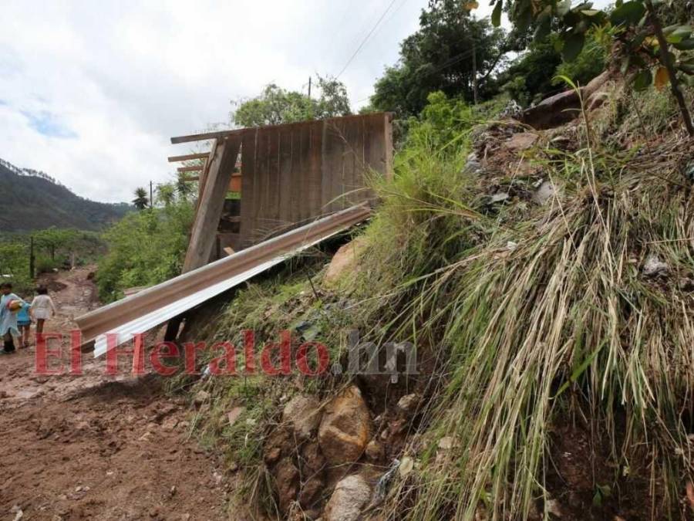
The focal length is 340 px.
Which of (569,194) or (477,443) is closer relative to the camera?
(477,443)

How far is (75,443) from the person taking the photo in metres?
2.05

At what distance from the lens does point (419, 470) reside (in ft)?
3.57

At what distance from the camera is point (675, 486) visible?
0.79 meters

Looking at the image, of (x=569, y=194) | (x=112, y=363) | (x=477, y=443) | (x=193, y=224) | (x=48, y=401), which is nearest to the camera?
(x=477, y=443)

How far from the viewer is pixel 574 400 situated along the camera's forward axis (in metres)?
0.94

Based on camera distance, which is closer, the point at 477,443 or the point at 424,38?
the point at 477,443

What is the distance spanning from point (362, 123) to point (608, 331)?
11.6 ft

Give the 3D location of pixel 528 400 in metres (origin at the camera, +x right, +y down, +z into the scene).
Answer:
(0.50, 0.39, 0.93)

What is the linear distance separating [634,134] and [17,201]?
172 ft

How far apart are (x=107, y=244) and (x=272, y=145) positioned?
42.5 ft

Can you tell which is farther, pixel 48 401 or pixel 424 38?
pixel 424 38

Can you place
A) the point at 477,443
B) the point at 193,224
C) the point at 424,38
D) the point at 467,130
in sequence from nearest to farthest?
the point at 477,443, the point at 467,130, the point at 193,224, the point at 424,38

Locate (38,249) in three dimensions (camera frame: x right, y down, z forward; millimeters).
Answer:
(-16368, -572, 17766)

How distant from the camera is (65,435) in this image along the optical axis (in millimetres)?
2139

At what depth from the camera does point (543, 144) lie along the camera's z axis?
190 centimetres

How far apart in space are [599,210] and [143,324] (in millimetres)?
2808

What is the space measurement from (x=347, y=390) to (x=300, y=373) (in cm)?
32

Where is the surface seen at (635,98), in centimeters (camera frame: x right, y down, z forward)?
(171, -96, 198)

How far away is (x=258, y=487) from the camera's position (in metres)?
1.51

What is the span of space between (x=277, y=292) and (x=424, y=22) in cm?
1754

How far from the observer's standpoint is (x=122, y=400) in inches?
98.7

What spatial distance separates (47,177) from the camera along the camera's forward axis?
48.0 meters
